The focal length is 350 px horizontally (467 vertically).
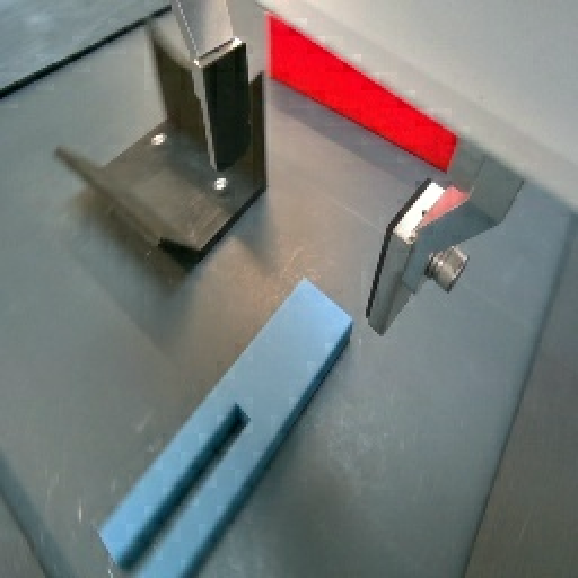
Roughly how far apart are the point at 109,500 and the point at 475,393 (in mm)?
206

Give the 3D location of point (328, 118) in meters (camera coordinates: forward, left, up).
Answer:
(0.344, -0.045, 0.125)

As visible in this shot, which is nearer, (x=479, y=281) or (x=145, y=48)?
(x=479, y=281)

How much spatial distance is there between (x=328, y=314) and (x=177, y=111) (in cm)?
20.3

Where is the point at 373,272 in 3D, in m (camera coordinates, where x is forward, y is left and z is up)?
(0.250, -0.065, 0.009)

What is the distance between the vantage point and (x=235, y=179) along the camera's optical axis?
0.948 feet

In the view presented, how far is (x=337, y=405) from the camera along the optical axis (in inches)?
7.97

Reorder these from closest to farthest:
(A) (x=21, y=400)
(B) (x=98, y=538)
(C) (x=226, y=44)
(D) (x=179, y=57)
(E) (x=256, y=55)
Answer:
1. (C) (x=226, y=44)
2. (B) (x=98, y=538)
3. (A) (x=21, y=400)
4. (D) (x=179, y=57)
5. (E) (x=256, y=55)

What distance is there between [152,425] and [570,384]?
22.4cm

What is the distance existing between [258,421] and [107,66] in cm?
37.3

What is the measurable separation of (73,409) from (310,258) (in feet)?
0.546

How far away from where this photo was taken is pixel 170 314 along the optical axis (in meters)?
0.233

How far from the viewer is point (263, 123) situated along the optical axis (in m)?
0.256

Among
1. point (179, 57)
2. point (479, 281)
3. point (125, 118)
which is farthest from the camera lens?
point (125, 118)

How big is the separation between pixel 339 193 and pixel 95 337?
198mm

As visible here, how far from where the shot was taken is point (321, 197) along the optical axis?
28.8 centimetres

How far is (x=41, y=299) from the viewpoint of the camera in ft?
0.787

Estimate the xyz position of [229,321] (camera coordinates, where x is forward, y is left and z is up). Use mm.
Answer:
(230, 35, -16)

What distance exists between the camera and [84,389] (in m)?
0.208

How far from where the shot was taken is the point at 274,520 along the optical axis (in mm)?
174

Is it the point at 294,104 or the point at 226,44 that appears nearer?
the point at 226,44

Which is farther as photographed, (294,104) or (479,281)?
(294,104)

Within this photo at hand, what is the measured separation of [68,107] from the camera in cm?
35.6
